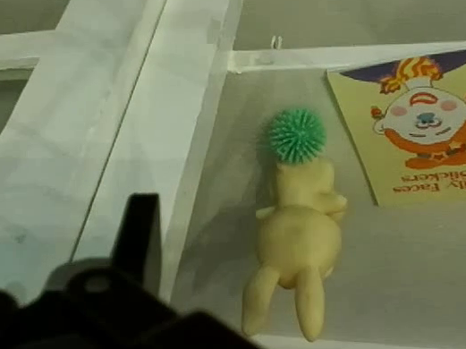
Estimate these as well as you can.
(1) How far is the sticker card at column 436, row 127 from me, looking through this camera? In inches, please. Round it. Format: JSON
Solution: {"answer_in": 17}
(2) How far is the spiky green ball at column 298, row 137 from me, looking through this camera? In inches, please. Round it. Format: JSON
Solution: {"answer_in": 17}
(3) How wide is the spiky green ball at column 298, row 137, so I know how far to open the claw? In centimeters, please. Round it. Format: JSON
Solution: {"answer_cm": 4}
